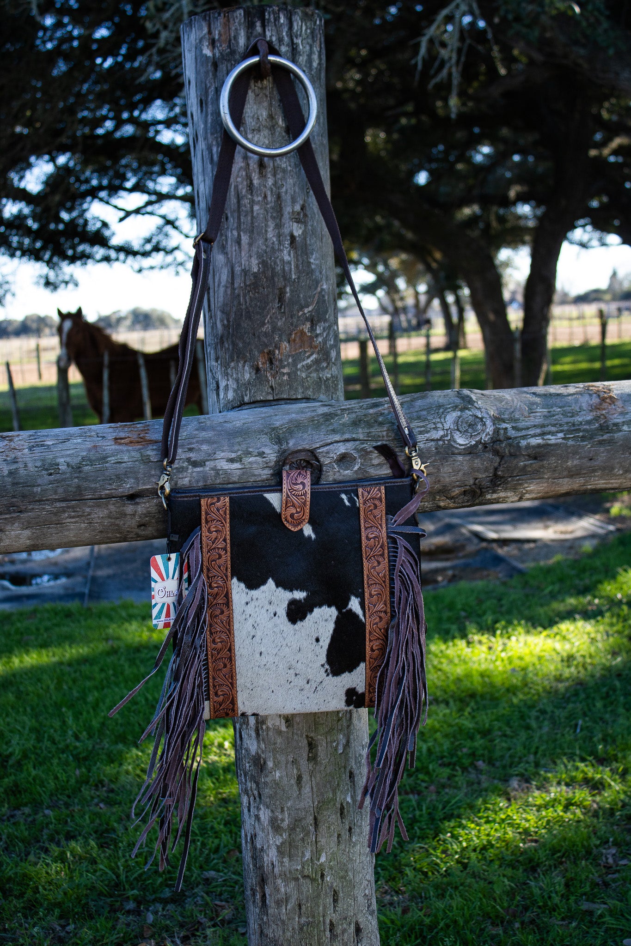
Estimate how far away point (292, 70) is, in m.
1.460
